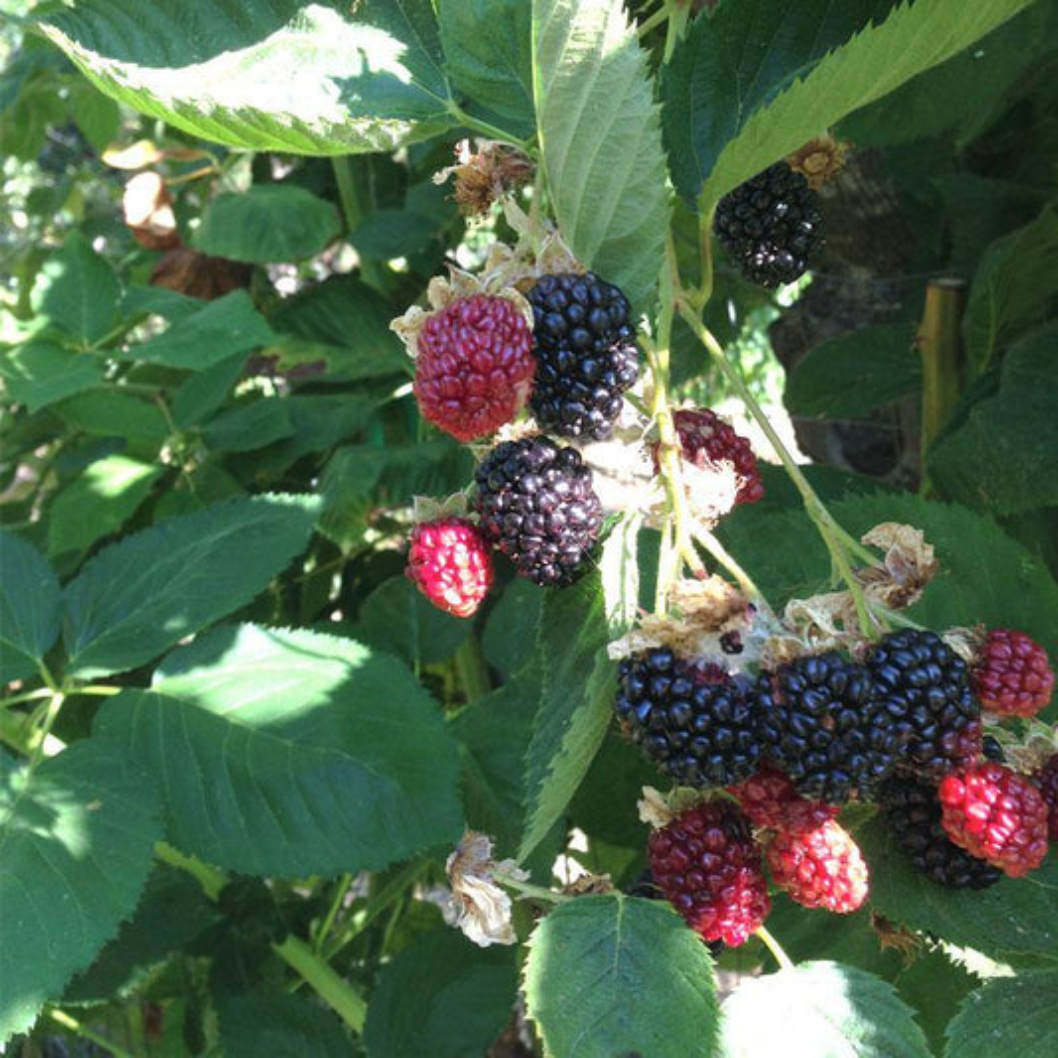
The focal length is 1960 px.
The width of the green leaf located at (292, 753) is 0.05 m.
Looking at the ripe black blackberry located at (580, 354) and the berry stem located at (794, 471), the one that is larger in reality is the berry stem.
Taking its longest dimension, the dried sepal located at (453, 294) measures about 0.02 m.
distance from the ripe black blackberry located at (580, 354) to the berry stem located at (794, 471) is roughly 0.04 m
